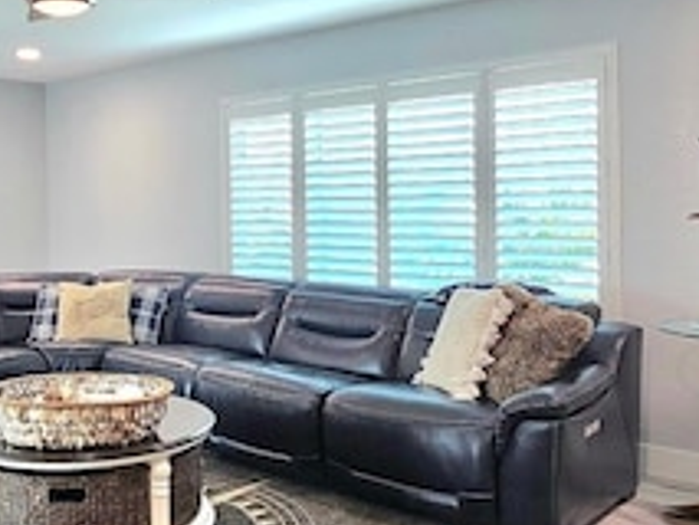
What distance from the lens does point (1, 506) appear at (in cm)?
295

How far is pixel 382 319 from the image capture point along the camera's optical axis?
4.63 metres

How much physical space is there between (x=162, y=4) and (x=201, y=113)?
5.55 ft

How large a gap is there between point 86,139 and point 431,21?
3415 millimetres

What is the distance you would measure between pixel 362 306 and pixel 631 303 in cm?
134

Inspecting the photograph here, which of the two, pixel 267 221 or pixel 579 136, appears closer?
pixel 579 136

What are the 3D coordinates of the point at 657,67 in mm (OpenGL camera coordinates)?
(1431, 942, -4273)

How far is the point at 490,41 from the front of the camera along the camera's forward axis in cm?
478

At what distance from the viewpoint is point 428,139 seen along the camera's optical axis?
16.4 ft

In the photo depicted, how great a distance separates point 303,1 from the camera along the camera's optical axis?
467cm

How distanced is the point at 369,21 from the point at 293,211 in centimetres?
133

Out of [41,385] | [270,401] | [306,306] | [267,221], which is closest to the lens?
[41,385]

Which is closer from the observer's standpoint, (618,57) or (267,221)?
(618,57)

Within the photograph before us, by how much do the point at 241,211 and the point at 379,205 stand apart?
1.19 metres

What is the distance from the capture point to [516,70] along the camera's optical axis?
4.68 metres

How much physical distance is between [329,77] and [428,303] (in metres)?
1.76

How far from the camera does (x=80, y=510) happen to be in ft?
9.59

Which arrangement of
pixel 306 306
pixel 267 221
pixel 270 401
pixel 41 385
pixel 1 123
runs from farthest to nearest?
pixel 1 123 > pixel 267 221 > pixel 306 306 > pixel 270 401 > pixel 41 385

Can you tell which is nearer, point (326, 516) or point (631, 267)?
point (326, 516)

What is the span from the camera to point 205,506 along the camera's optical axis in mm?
3395

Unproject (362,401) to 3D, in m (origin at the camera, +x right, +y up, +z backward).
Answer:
(0.03, -0.62, -3.88)

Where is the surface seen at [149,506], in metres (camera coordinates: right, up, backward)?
(-0.74, -0.88, -3.04)

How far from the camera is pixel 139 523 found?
9.90 feet
